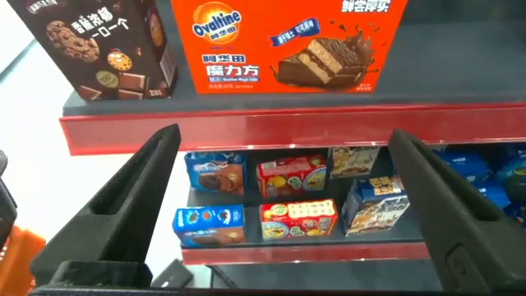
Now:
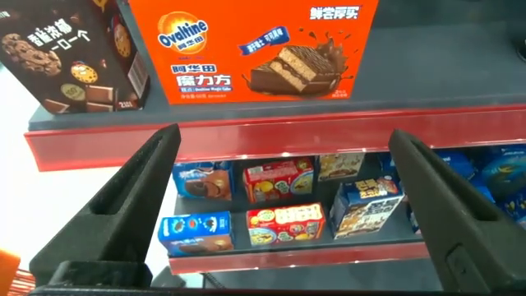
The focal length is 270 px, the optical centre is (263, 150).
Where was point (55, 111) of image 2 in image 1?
[88, 97]
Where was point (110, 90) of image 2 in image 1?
[142, 77]
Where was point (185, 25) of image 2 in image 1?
[219, 16]
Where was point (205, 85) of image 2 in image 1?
[233, 75]
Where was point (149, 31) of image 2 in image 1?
[184, 21]
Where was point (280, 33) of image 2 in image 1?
[311, 25]
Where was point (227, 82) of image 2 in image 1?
[254, 73]
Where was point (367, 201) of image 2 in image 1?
[381, 198]
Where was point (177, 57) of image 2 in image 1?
[209, 46]
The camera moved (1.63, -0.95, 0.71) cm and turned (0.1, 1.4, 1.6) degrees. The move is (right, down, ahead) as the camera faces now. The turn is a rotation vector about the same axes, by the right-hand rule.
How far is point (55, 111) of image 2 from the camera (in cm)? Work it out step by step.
Same point in image 1: (88, 97)
Lens distortion: small
Without the rotation = (88, 97) rotated by (-0.1, -1.4, -1.6) degrees = (77, 102)
Shift in x = 77 - 55 = 22 px
Pixels from centre = 77 - 263 = -186 px
Depth = (focal length * move right - pixels from centre * move ahead) / shift = (270 * 1.63 - (-186) * 0.71) / 22 = (440.1 - (-132.06)) / 22 = 572.16 / 22 = 26.0 cm
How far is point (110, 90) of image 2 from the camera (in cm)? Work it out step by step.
Same point in image 1: (142, 77)
Lens distortion: small
Without the rotation = (142, 77) rotated by (-0.1, -1.4, -1.6) degrees = (132, 80)
Shift in x = 132 - 110 = 22 px
Pixels from centre = 132 - 263 = -131 px
Depth = (focal length * move right - pixels from centre * move ahead) / shift = (270 * 1.63 - (-131) * 0.71) / 22 = (440.1 - (-93.01)) / 22 = 533.11 / 22 = 24.2 cm
